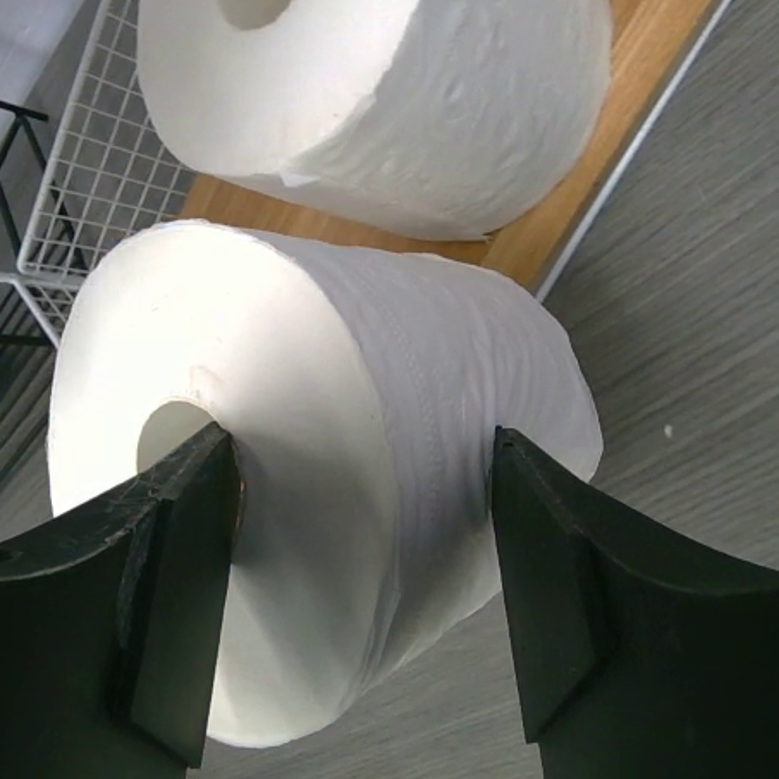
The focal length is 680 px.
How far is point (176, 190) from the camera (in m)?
0.35
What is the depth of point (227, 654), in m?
0.14
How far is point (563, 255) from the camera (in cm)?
23.4
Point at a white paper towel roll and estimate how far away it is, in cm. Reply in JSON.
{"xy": [415, 95], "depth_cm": 15.6}
